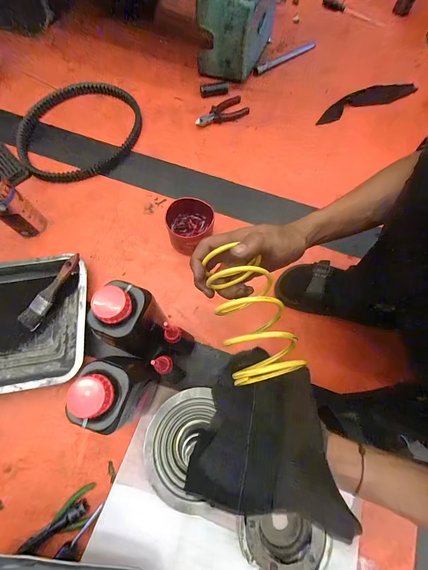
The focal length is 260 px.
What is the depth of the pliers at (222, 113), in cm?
72.8
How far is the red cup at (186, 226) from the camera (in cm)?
57.4
